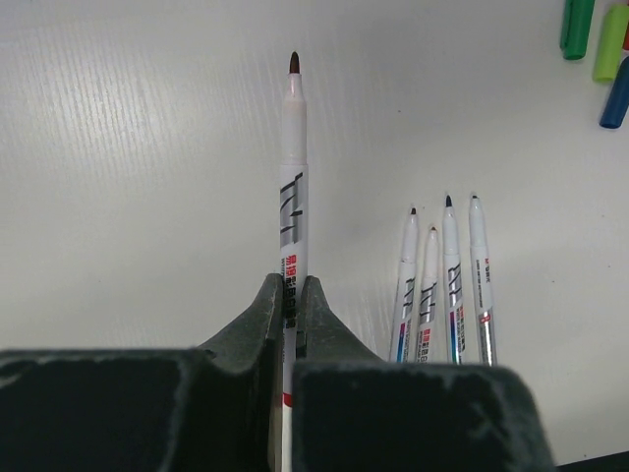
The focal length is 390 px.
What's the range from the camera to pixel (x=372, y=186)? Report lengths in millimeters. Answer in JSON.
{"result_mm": 232}
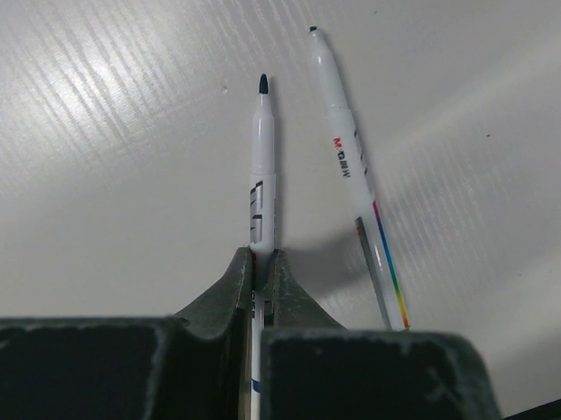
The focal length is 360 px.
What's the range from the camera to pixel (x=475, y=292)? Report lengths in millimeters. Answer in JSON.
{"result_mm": 149}
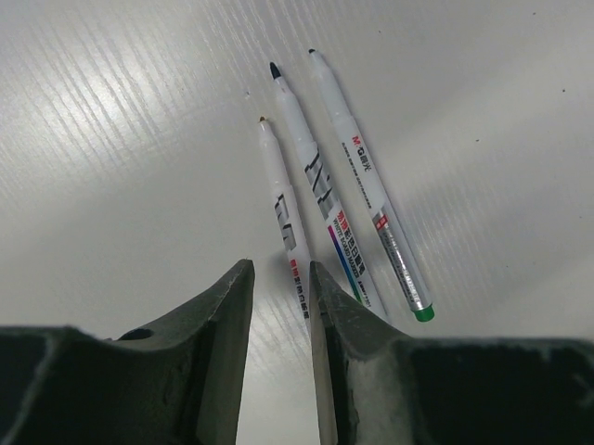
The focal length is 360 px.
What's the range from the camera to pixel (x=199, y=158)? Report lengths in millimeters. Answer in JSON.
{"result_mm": 158}
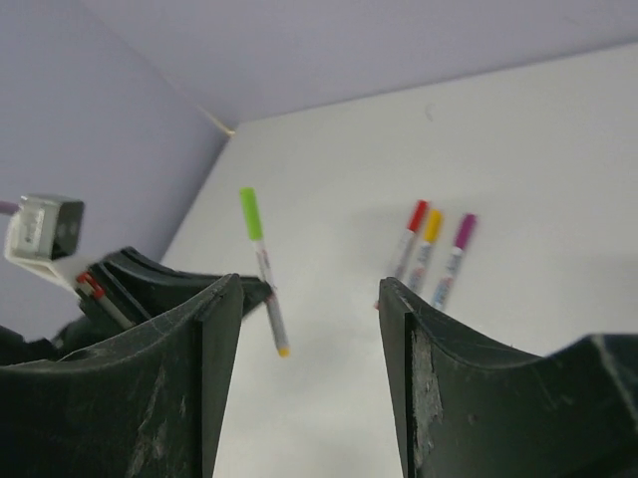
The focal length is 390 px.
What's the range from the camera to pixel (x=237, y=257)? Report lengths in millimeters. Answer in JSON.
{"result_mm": 630}
